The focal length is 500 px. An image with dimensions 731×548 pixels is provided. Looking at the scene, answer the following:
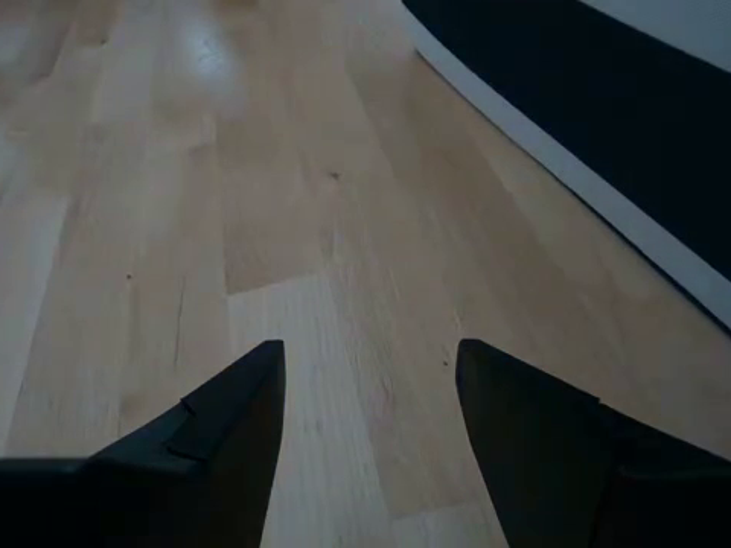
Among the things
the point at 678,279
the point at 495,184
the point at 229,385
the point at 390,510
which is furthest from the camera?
the point at 495,184

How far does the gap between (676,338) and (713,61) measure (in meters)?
0.086

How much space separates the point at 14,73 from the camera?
14.41 inches

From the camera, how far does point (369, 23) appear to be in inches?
13.47

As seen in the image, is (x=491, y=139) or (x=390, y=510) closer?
(x=390, y=510)

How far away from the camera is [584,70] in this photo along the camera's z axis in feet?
0.574

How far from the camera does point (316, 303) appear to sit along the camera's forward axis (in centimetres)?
19.3

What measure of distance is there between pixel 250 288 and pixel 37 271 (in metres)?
0.110

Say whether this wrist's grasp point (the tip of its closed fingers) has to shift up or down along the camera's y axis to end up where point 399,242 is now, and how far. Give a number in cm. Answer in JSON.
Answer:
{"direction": "up", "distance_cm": 3.2}

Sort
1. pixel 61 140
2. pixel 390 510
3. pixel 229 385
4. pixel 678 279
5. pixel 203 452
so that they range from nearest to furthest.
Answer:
pixel 203 452 < pixel 229 385 < pixel 390 510 < pixel 678 279 < pixel 61 140

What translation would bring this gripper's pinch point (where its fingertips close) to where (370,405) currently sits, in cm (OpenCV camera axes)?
(0.1, 2.5, 5.4)

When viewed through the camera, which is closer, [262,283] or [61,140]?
[262,283]

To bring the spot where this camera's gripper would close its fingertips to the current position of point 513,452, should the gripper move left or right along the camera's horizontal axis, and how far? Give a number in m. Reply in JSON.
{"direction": "right", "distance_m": 0.023}

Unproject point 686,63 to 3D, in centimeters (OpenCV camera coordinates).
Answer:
(8.4, -5.6, 13.7)

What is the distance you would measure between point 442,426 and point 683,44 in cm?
12.4

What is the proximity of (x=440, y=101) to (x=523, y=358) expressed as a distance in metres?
0.160

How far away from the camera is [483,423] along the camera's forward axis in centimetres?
9.2

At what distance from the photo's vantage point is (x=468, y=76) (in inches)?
10.13

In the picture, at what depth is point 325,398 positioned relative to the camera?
167 mm

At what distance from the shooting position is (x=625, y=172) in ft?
0.590

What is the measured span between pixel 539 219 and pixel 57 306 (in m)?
0.210

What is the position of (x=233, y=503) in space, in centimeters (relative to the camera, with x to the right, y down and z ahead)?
(-1.9, 3.2, 6.8)

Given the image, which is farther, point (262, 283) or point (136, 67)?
point (136, 67)

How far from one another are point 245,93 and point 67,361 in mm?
194

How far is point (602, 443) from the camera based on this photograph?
64mm

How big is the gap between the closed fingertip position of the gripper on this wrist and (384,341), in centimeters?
7.0

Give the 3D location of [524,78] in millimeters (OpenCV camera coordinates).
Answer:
(66, -81, 211)
